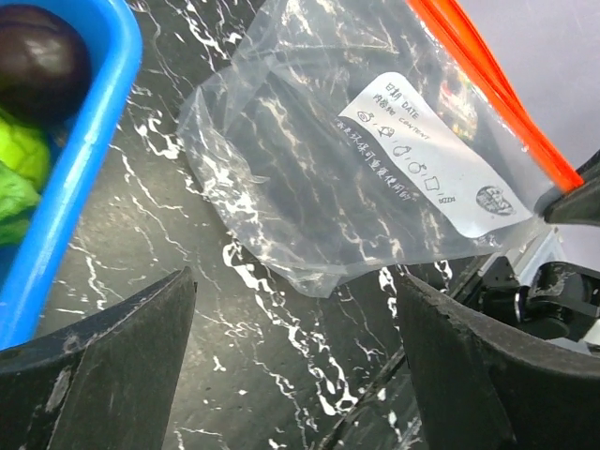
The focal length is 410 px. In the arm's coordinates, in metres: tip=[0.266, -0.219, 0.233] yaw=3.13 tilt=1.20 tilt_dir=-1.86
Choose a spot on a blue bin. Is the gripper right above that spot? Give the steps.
Blue bin: at (14, 292)
Where the gripper would land: (137, 304)
Offset right in the picture ≈ -0.084 m
Offset up in the picture ≈ -0.004 m
Picture right, in the arm's axes = (cos(yaw), sin(yaw)) = (cos(3.13), sin(3.13)) = (-1.000, 0.012)
Picture up, in the arm's axes = (-sin(yaw), cos(yaw)) = (-0.012, -1.000)
Move = offset right × picture right + offset up × picture up = -0.084 × (-1.000, 0.012) + (-0.004) × (-0.012, -1.000) = (0.084, 0.003) m
Goal = tip + move = (0.266, -0.219) + (0.084, 0.003) = (0.350, -0.216) m
Distance to move = √(0.084² + 0.003²) = 0.084 m
Lined up (within 0.02 m)? 0.084 ≥ 0.02, so no
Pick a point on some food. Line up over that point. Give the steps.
Food: at (28, 51)
Where the gripper would land: (137, 304)
Offset right in the picture ≈ -0.095 m
Offset up in the picture ≈ 0.124 m
Picture right, in the arm's axes = (cos(yaw), sin(yaw)) = (cos(3.13), sin(3.13)) = (-1.000, 0.012)
Picture up, in the arm's axes = (-sin(yaw), cos(yaw)) = (-0.012, -1.000)
Move = offset right × picture right + offset up × picture up = -0.095 × (-1.000, 0.012) + 0.124 × (-0.012, -1.000) = (0.094, -0.125) m
Goal = tip + move = (0.266, -0.219) + (0.094, -0.125) = (0.360, -0.344) m
Distance to move = √(0.094² + (-0.125)²) = 0.156 m
Lined up to begin with (within 0.02 m)? 0.156 ≥ 0.02, so no
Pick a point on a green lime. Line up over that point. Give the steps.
Green lime: at (14, 140)
Where the gripper would land: (137, 304)
Offset right in the picture ≈ -0.096 m
Offset up in the picture ≈ 0.090 m
Picture right, in the arm's axes = (cos(yaw), sin(yaw)) = (cos(3.13), sin(3.13)) = (-1.000, 0.012)
Picture up, in the arm's axes = (-sin(yaw), cos(yaw)) = (-0.012, -1.000)
Move = offset right × picture right + offset up × picture up = -0.096 × (-1.000, 0.012) + 0.090 × (-0.012, -1.000) = (0.095, -0.091) m
Goal = tip + move = (0.266, -0.219) + (0.095, -0.091) = (0.361, -0.310) m
Distance to move = √(0.095² + (-0.091)²) = 0.132 m
Lined up to begin with (within 0.02 m)? 0.132 ≥ 0.02, so no
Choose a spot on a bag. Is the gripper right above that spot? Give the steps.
Bag: at (367, 171)
Where the gripper would land: (137, 304)
Offset right in the picture ≈ 0.125 m
Offset up in the picture ≈ 0.097 m
Picture right, in the arm's axes = (cos(yaw), sin(yaw)) = (cos(3.13), sin(3.13)) = (-1.000, 0.012)
Picture up, in the arm's axes = (-sin(yaw), cos(yaw)) = (-0.012, -1.000)
Move = offset right × picture right + offset up × picture up = 0.125 × (-1.000, 0.012) + 0.097 × (-0.012, -1.000) = (-0.126, -0.096) m
Goal = tip + move = (0.266, -0.219) + (-0.126, -0.096) = (0.140, -0.315) m
Distance to move = √((-0.126)² + (-0.096)²) = 0.158 m
Lined up (within 0.02 m)? 0.158 ≥ 0.02, so no
